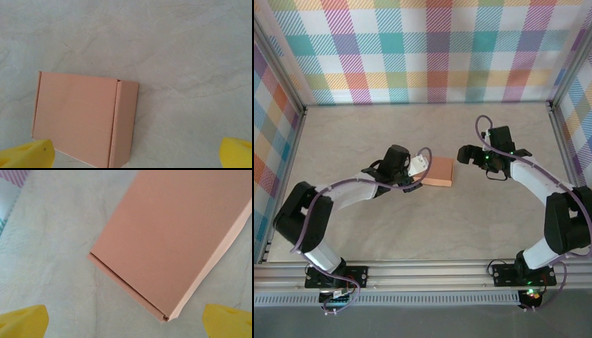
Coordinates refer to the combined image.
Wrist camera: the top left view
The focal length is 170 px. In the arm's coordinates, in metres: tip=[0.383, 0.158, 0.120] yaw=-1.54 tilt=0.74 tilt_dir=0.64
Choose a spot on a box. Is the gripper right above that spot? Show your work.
Box: pixel (82, 119)
Spot straight below the gripper: (179, 126)
Offset right in the picture ≈ -0.105 m
Offset up in the picture ≈ 0.006 m
Picture right, in the arm's axes = (cos(yaw), sin(yaw)) = (cos(-1.54), sin(-1.54)) = (0.031, -1.000)
Picture up, in the arm's axes = (-sin(yaw), cos(yaw)) = (1.000, 0.031)
Move = offset right × picture right + offset up × picture up = -0.105 × (0.031, -1.000) + 0.006 × (1.000, 0.031) = (0.003, 0.105) m
New position = tip + move = (0.383, 0.158) + (0.003, 0.105) = (0.386, 0.263) m
Distance to move = √(0.003² + 0.105²) = 0.105 m
Lined up (within 0.02 m)? 0.105 ≥ 0.02, so no
